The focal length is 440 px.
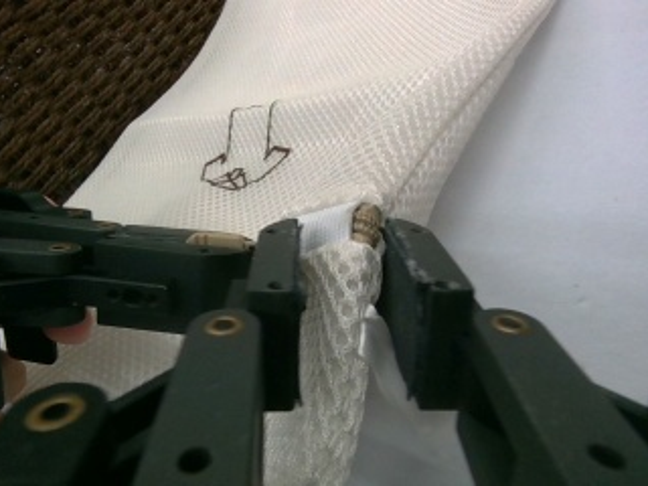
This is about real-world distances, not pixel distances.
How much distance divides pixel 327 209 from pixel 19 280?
0.258 feet

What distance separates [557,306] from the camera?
4.95 inches

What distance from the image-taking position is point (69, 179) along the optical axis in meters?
0.312

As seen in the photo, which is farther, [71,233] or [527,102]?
[527,102]

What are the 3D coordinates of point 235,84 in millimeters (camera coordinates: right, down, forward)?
(-65, -116, 320)

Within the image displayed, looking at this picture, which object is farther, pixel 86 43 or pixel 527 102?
pixel 86 43

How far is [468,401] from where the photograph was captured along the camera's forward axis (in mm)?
73

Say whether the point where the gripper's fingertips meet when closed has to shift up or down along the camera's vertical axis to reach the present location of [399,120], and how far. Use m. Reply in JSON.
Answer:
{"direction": "up", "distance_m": 0.053}

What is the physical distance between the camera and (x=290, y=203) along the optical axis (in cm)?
20.7

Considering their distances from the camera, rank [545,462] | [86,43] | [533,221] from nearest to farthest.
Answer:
[545,462]
[533,221]
[86,43]

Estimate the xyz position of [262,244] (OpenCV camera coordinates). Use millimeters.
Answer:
(-14, 0, 96)

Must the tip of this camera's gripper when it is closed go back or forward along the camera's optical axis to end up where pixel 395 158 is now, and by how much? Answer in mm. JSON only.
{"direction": "forward", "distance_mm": 33}

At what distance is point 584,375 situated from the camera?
0.061 metres

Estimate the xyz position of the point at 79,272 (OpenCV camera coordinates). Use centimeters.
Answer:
(-6.4, 0.8, 11.3)

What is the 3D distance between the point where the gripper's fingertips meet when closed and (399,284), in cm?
2.5

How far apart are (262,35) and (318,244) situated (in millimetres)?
303

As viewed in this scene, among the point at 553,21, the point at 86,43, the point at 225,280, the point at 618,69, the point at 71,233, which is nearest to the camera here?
the point at 225,280

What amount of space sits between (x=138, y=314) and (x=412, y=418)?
0.079 metres

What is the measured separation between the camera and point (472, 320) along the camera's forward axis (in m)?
0.075

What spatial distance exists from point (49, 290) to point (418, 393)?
91 mm

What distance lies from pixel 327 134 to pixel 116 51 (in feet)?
0.710

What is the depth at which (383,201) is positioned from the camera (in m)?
0.129

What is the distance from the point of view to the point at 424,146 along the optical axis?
15.4 centimetres

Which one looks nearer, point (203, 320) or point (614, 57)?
point (203, 320)

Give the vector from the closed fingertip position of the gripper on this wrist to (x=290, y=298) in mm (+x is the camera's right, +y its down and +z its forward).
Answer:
(-13, 1, -37)

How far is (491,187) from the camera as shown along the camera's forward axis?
163mm

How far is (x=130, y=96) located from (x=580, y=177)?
32.4 centimetres
